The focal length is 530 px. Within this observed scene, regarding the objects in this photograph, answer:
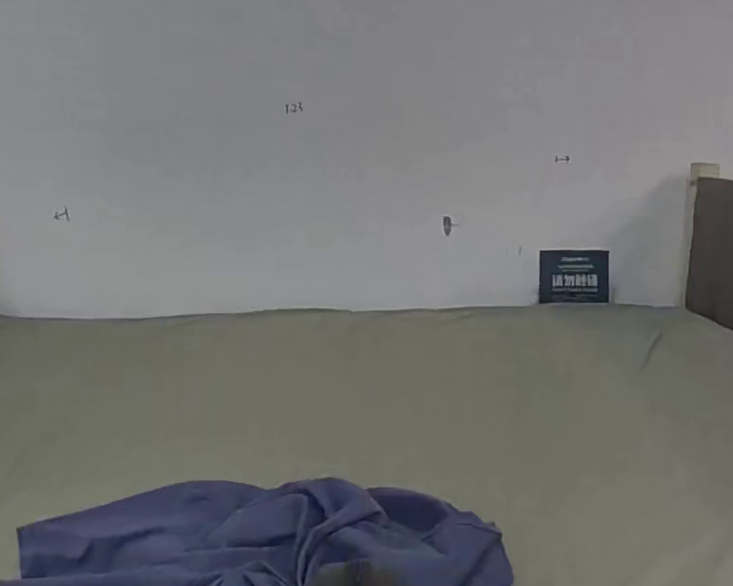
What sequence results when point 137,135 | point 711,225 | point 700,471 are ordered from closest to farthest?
1. point 700,471
2. point 711,225
3. point 137,135

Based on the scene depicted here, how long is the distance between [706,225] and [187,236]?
3.905 feet

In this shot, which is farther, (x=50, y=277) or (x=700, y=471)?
(x=50, y=277)

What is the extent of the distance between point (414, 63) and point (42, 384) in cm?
98.4

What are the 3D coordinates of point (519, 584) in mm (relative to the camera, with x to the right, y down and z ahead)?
(130, 242, 389)

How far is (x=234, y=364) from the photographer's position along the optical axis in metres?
0.890

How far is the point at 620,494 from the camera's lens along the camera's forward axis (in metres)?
0.487

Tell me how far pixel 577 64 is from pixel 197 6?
34.24 inches

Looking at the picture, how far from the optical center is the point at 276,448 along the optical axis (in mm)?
619

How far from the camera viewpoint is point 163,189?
3.930 feet

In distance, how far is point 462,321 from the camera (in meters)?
1.066

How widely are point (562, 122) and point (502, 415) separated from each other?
0.748 m

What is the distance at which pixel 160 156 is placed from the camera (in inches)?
46.46

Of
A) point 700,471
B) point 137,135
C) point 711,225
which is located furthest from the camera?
point 137,135

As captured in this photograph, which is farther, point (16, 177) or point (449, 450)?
point (16, 177)

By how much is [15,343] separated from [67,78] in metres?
0.665

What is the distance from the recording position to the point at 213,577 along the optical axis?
356 millimetres

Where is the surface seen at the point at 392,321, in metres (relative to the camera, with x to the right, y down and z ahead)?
(0.054, 0.058, 1.102)

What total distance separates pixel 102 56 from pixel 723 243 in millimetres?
1463

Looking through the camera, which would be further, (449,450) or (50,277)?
(50,277)

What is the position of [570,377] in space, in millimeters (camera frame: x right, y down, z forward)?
(316, 126, 774)

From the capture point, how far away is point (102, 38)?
3.642ft

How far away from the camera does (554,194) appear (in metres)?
1.157
